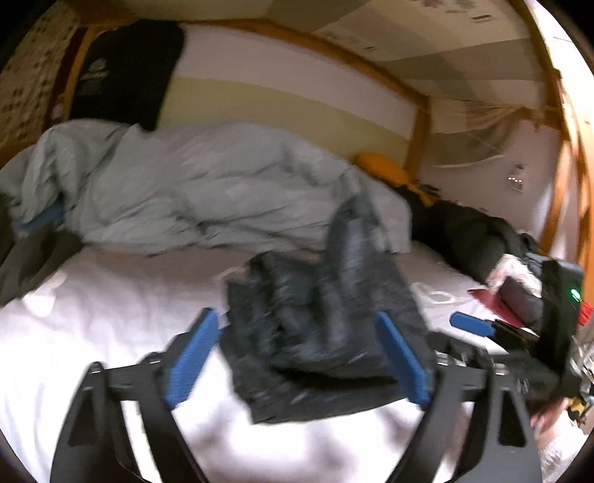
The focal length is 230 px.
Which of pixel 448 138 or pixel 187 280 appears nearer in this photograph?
pixel 187 280

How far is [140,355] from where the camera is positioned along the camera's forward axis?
204mm

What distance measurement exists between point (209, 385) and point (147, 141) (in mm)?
671

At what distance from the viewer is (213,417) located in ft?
0.537

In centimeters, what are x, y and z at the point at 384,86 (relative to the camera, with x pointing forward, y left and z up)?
(105.5, -51.6, 92.1)

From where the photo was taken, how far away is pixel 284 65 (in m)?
0.861

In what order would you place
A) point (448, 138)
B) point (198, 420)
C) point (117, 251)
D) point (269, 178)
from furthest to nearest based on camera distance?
point (448, 138) → point (269, 178) → point (117, 251) → point (198, 420)

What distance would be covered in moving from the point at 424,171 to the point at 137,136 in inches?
59.41

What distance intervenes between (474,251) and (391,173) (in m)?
0.589

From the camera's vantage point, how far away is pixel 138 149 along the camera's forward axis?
50.8cm

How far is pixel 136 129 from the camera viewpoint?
54.2 centimetres

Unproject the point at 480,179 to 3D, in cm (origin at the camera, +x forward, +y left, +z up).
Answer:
(89.3, -97.5, 33.7)

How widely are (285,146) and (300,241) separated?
30.2 cm

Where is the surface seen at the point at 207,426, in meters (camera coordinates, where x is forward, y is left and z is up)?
(0.153, 0.085, -0.175)

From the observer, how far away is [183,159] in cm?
53.2

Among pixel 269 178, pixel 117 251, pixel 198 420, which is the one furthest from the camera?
pixel 269 178

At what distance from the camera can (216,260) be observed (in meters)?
0.479

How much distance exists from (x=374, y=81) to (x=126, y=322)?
58.01 inches

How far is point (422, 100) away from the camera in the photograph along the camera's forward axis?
1.102m

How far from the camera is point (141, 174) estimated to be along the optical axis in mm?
475

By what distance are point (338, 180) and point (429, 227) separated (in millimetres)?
541

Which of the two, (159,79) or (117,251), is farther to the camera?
(159,79)

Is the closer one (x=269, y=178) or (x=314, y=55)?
(x=269, y=178)
